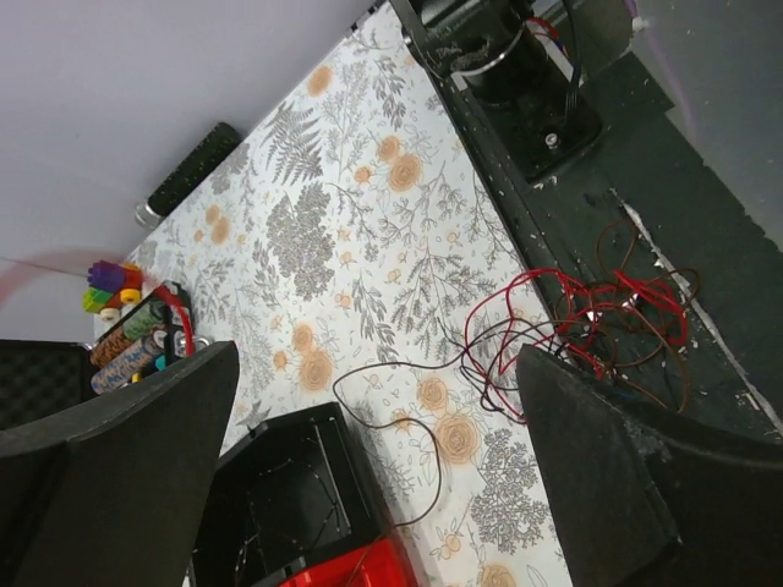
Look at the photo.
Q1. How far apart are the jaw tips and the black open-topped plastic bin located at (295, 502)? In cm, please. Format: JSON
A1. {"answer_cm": 36.8}

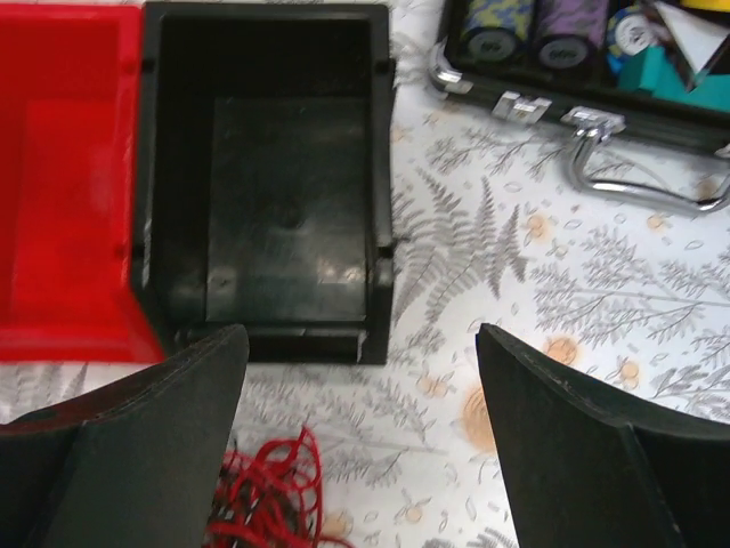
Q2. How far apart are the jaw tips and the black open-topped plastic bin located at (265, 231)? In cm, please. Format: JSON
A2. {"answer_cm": 15.3}

